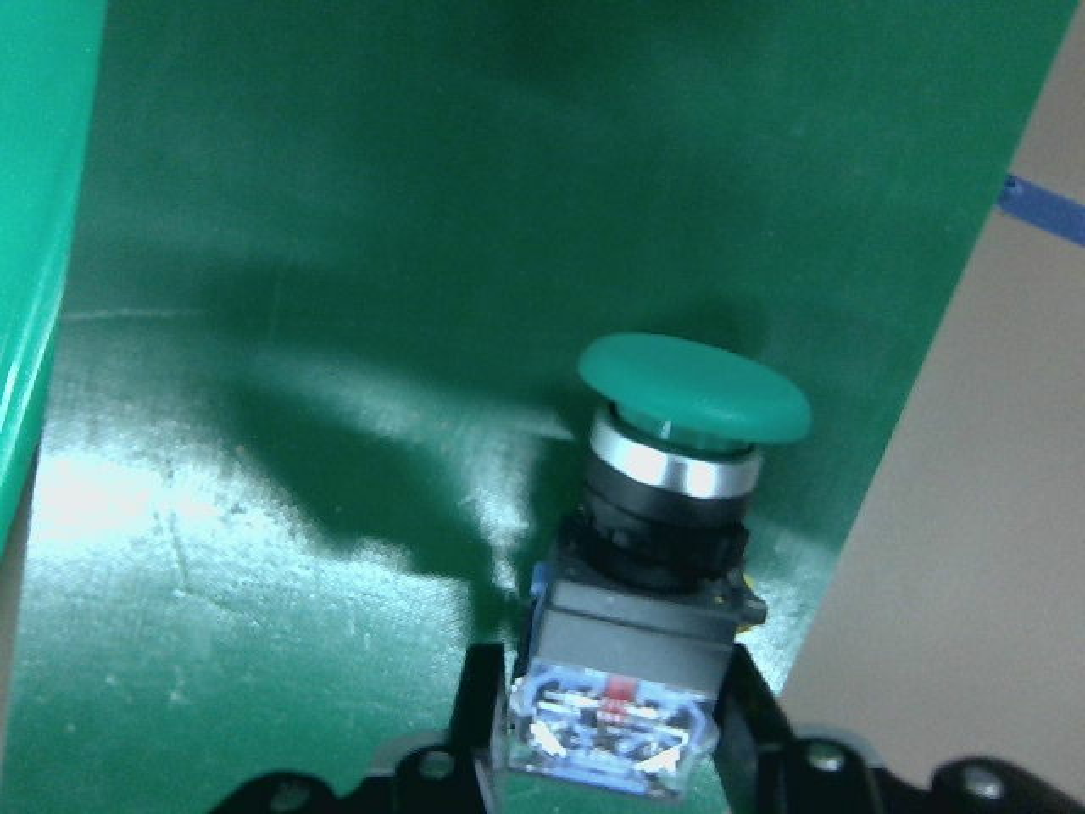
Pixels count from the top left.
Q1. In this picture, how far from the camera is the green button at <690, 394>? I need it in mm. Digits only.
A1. 121

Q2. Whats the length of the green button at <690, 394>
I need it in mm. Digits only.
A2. 38

